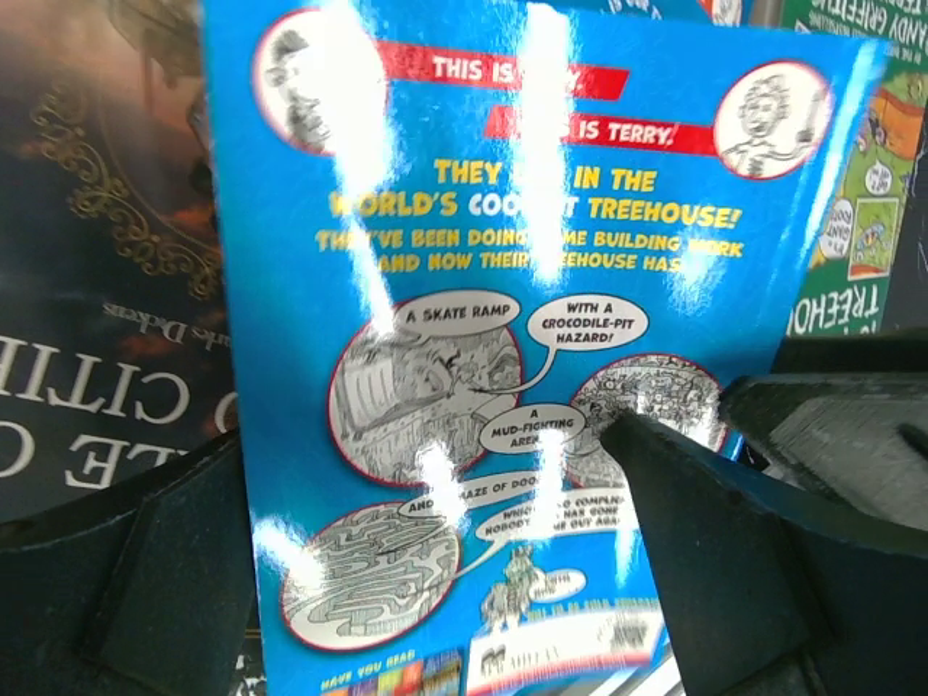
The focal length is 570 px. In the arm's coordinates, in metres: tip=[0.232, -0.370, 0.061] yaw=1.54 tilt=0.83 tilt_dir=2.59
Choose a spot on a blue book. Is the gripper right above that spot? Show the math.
Blue book: pixel (514, 224)
Spot straight below the gripper: (458, 426)
Error right in the image ≈ -0.005 m (measured parallel to the ground, though from here the point appears right of the landing spot)
Error up in the image ≈ 0.051 m
Image right, in the arm's axes = (cos(yaw), sin(yaw)) = (cos(1.54), sin(1.54)) = (0.031, 1.000)
Image up, in the arm's axes = (-sin(yaw), cos(yaw)) = (-1.000, 0.031)
Move = error right × image right + error up × image up = -0.005 × (0.031, 1.000) + 0.051 × (-1.000, 0.031) = (-0.051, -0.003) m
Target = tip + move = (0.232, -0.370) + (-0.051, -0.003) = (0.181, -0.373) m
Length of the move = √((-0.051)² + (-0.003)²) = 0.051 m
Lined up (within 0.02 m)? 0.051 ≥ 0.02, so no
